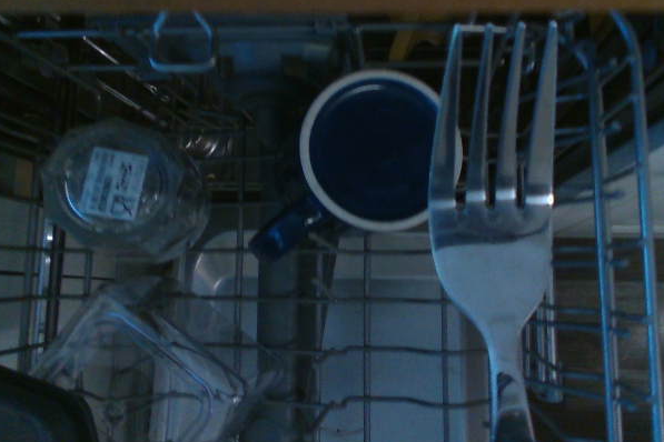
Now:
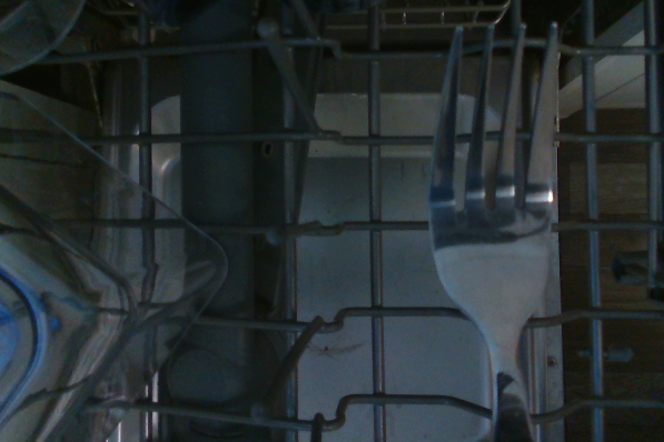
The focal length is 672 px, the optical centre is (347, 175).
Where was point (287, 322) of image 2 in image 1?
[315, 404]
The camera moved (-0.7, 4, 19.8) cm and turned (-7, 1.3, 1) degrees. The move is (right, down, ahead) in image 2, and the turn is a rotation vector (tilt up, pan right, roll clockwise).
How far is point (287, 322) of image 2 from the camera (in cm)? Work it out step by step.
Same point in image 1: (315, 404)
Lens distortion: small
Corrected for the turn = (315, 404) rotated by (7, -1.3, -1) degrees = (304, 316)
Disparity in x = 304 - 287 = 17 px
Pixels from centre = 304 - 347 = -43 px
Depth = (focal length × move right - pixels from centre × move ahead) / disparity = (672 × (-0.7) - (-43) × 19.8) / 17 = (-470.4 - (-851.4)) / 17 = 381 / 17 = 22.4 cm
